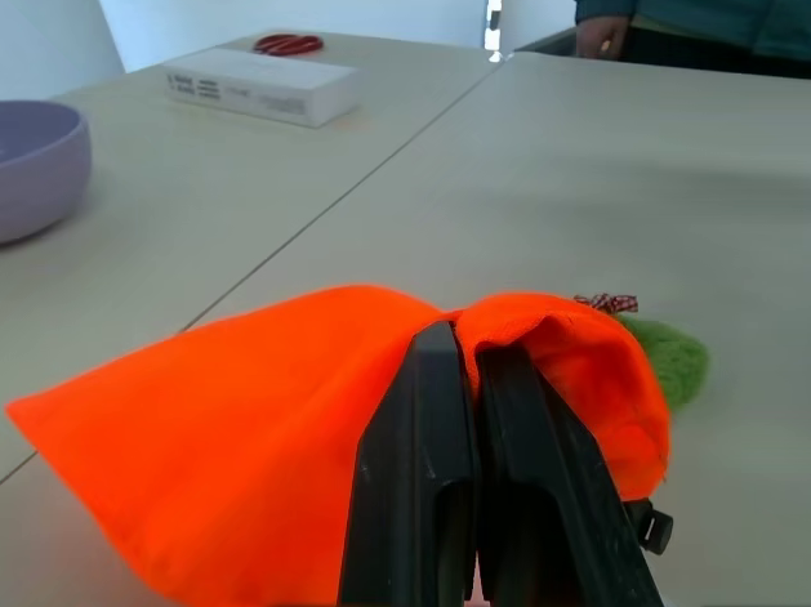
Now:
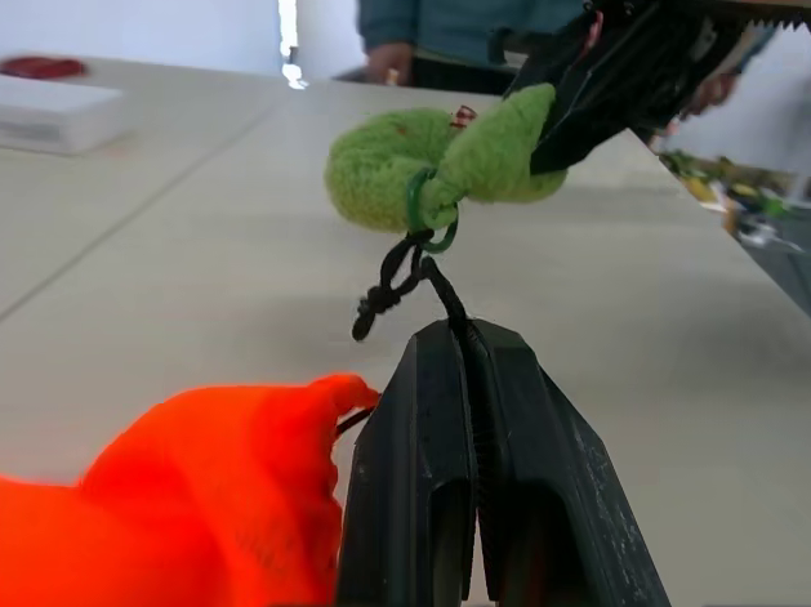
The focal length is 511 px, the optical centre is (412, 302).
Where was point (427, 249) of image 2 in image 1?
moved
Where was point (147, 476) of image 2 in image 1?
hidden
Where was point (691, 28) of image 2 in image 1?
out of view
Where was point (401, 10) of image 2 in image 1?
out of view
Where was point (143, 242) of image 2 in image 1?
[368, 209]
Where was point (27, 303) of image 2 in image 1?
[283, 251]
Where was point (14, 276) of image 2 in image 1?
[273, 228]
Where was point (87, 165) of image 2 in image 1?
[323, 135]
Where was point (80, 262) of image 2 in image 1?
[320, 221]
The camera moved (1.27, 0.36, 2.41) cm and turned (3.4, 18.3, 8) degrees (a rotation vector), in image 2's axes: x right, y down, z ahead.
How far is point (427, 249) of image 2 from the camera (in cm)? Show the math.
In image 1: it moved, so can't triangulate
Estimated depth ~ 14.3 cm
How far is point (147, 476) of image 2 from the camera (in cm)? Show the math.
In image 1: hidden, so can't triangulate
Estimated depth ~ 12.7 cm
